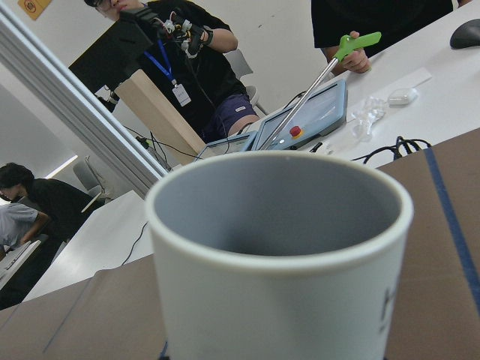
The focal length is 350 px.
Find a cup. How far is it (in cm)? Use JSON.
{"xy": [279, 245], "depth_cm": 15.8}
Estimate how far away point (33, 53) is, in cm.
47.5
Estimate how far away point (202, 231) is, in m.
0.143
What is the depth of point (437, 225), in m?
0.372
